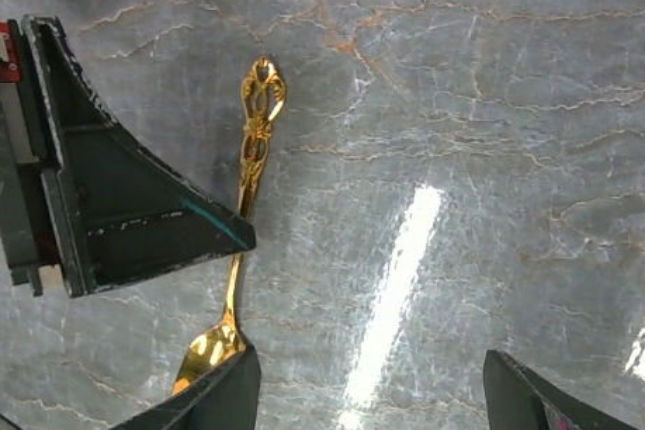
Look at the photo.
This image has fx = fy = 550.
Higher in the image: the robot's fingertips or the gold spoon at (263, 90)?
The gold spoon at (263, 90)

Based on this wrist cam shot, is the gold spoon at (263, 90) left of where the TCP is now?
Yep

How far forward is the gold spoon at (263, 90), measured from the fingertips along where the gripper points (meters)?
About 0.18 meters

